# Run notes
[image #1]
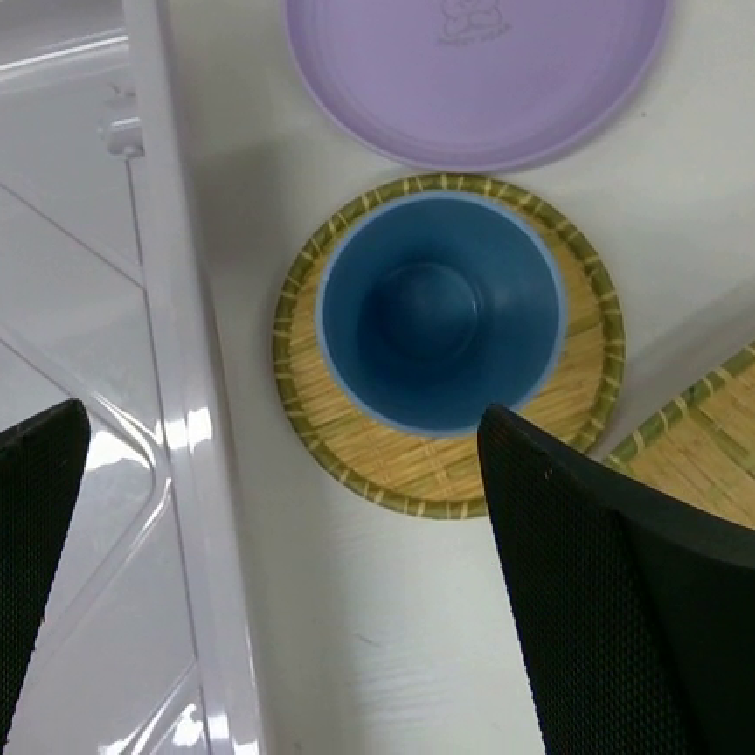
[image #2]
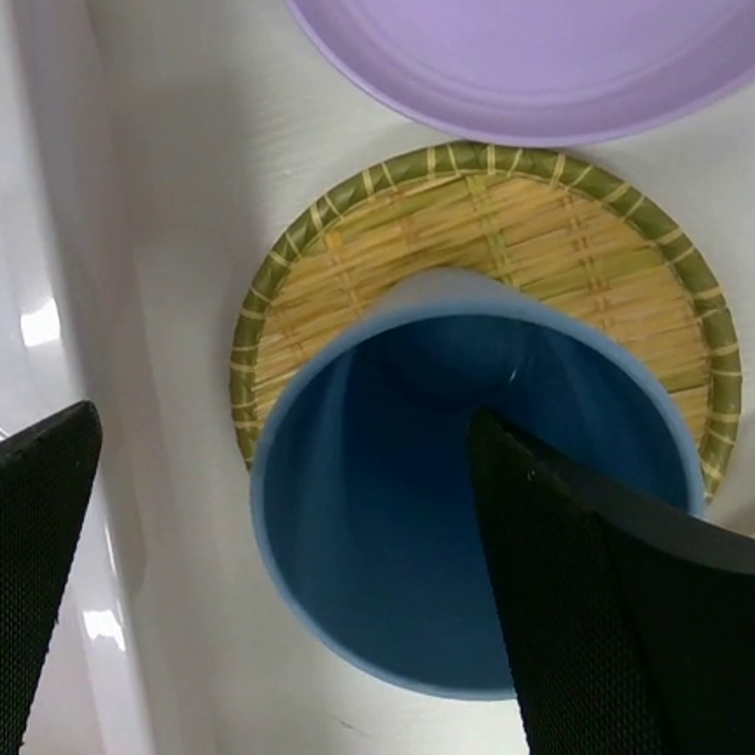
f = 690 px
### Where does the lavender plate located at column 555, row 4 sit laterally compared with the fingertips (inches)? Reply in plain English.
Probably 3.5 inches to the right.

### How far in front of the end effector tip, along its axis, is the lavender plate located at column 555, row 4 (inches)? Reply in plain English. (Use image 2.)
The lavender plate located at column 555, row 4 is 6.0 inches ahead.

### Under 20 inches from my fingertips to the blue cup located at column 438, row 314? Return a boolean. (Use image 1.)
True

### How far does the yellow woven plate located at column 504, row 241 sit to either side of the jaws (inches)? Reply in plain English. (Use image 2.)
Close to 2.9 inches to the right.

